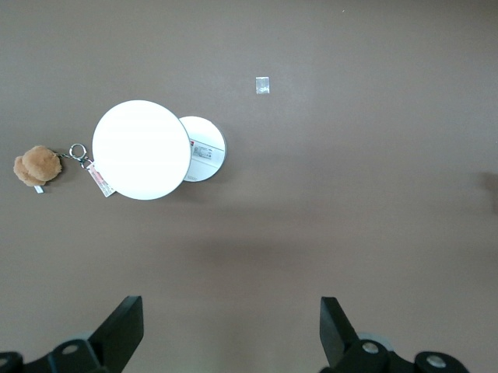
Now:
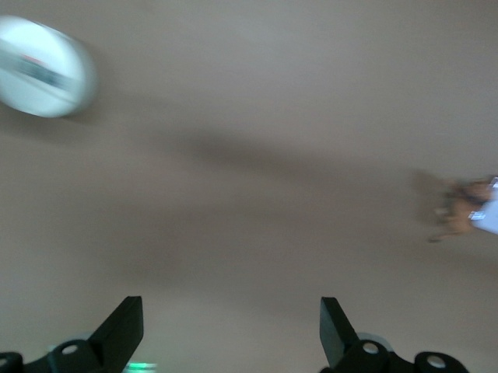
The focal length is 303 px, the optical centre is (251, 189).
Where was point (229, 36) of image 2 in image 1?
[327, 100]
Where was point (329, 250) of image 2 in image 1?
[426, 253]
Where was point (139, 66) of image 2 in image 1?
[262, 133]
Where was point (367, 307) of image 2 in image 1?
[469, 300]
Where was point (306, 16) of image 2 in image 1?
[380, 78]
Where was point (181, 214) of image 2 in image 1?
[301, 243]
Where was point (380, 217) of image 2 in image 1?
[464, 217]
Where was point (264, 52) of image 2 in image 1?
[353, 107]
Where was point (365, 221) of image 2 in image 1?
[451, 222]
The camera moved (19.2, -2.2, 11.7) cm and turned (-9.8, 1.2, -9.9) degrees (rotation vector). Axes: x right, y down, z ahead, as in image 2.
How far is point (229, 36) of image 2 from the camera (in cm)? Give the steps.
In image 1: (327, 100)
Lens distortion: small
Without the rotation = (327, 100) rotated by (9.8, -1.2, 9.9) degrees = (345, 56)
Shift in x = 345 - 229 = 116 px
Pixels from centre = 345 - 251 = 94 px
Depth = (focal length * move right - pixels from centre * move ahead) / shift = (303 * 19.2 - 94 * 11.7) / 116 = (5817.6 - 1099.8) / 116 = 4717.8 / 116 = 40.7 cm
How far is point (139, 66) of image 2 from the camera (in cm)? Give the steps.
In image 1: (262, 133)
Lens distortion: small
Without the rotation = (262, 133) rotated by (9.8, -1.2, 9.9) degrees = (271, 80)
Shift in x = 271 - 139 = 132 px
Pixels from centre = 271 - 251 = 20 px
Depth = (focal length * move right - pixels from centre * move ahead) / shift = (303 * 19.2 - 20 * 11.7) / 132 = (5817.6 - 234) / 132 = 5583.6 / 132 = 42.3 cm
